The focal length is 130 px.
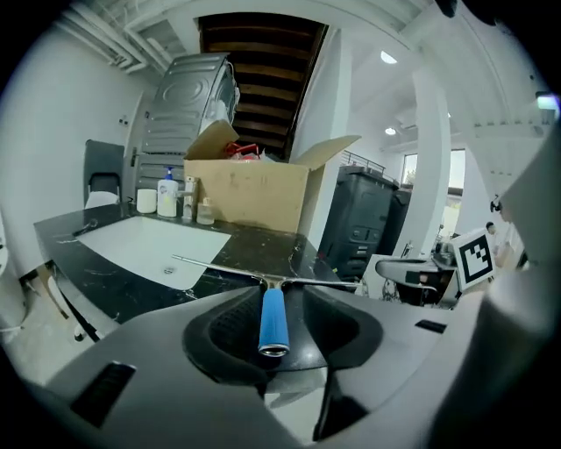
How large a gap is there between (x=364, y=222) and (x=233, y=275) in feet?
3.425

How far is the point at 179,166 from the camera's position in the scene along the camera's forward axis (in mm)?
689

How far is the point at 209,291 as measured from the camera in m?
0.181

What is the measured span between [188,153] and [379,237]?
1442mm

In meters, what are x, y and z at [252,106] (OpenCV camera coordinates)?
(-0.424, -1.733, 1.550)

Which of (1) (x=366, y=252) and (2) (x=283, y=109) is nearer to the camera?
(1) (x=366, y=252)

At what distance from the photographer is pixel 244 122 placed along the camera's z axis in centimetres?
180.4

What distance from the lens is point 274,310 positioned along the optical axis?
0.143m

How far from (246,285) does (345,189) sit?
3.284 ft

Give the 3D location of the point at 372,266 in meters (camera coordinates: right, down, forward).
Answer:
(0.522, 0.239, 0.645)

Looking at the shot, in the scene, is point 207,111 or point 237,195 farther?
point 207,111

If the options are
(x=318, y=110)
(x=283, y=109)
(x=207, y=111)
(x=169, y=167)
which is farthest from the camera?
(x=283, y=109)

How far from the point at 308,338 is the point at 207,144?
0.751 metres

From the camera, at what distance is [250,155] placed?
1.888 ft

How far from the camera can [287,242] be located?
465 mm

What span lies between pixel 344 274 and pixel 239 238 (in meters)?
0.979

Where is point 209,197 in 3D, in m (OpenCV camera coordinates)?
(-0.305, -0.112, 0.518)

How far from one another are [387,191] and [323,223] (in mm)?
688

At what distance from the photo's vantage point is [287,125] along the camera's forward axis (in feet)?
6.210

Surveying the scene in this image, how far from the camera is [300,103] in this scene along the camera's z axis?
1531 millimetres

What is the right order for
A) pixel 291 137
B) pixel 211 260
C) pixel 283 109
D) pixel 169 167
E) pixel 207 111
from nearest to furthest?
pixel 211 260, pixel 169 167, pixel 207 111, pixel 283 109, pixel 291 137

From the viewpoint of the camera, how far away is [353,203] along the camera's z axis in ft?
3.040

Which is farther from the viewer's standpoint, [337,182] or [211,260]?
[337,182]
